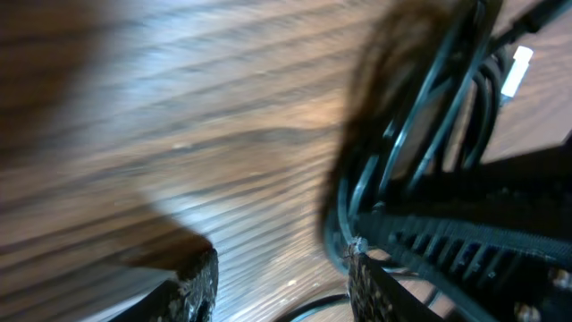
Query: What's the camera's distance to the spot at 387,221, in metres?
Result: 0.11
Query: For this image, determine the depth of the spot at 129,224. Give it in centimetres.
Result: 7
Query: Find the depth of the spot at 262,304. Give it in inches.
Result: 5
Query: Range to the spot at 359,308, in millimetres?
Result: 83
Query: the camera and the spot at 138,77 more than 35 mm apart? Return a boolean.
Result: true
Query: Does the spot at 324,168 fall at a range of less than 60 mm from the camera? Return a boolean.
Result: false
